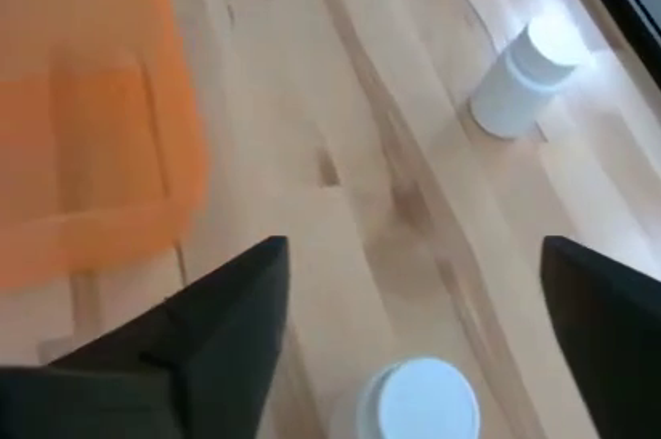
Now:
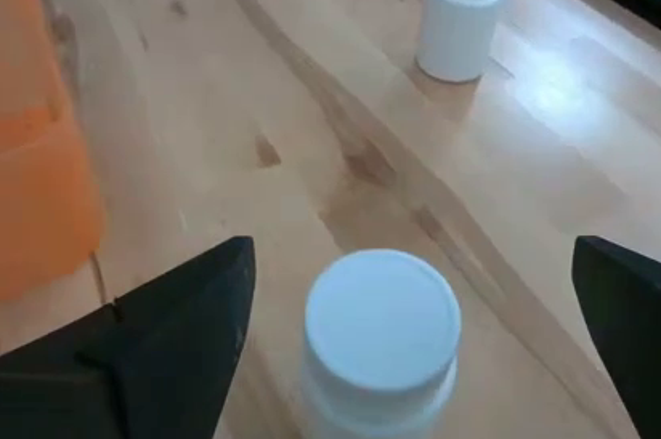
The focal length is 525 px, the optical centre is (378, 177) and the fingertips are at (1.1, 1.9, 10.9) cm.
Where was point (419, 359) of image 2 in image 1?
out of view
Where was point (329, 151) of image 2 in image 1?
[380, 182]
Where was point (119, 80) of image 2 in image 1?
[206, 56]
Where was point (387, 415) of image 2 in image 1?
out of view
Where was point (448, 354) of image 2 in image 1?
out of view
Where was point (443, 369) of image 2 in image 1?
out of view
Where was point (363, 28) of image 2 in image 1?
[429, 50]
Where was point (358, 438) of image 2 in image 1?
out of view
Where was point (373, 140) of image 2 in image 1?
[419, 182]
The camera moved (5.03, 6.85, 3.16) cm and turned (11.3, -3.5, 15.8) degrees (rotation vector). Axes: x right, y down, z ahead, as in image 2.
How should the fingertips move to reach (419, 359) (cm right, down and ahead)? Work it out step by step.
Same point in image 1: out of view, so can't triangulate
Depth ≈ 11.2 cm
Right of the camera = (x - centre x) × depth / focal length = (419 - 378) × 11.2 / 525 = 0.9 cm
Down from the camera = (y - centre y) × depth / focal length = (359 - 177) × 11.2 / 525 = 3.9 cm
From the fingertips = (right, down, depth) - fingertips = (0.9, 3.9, 11.2) - (1.1, 1.9, 10.9) = (-0.2, 2.0, 0.3) cm
Is that point where the fingertips would close? no
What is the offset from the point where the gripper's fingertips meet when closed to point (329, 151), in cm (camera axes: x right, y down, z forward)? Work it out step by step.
Same point in image 1: (380, 182)
Lens distortion: small
Corrected for the turn = (380, 182) rotated by (-11.3, 3.5, -15.8) degrees = (428, 281)
Shift in y = 281 - 151 = 130 px
Pixels from centre = 281 - 177 = 104 px
Depth = (focal length × move down - pixels from centre × move ahead) / shift = (525 × 6.85 - 104 × 3.16) / 130 = (3596.25 - 328.64) / 130 = 3267.61 / 130 = 25.1 cm
Right of the camera = (x - centre x) × depth / focal length = (329 - 378) × 25.1 / 525 = -2.3 cm
Down from the camera = (y - centre y) × depth / focal length = (151 - 177) × 25.1 / 525 = -1.2 cm
From the fingertips = (right, down, depth) - fingertips = (-2.3, -1.2, 25.1) - (1.1, 1.9, 10.9) = (-3.4, -3.1, 14.2) cm
Is that point where the fingertips would close? no
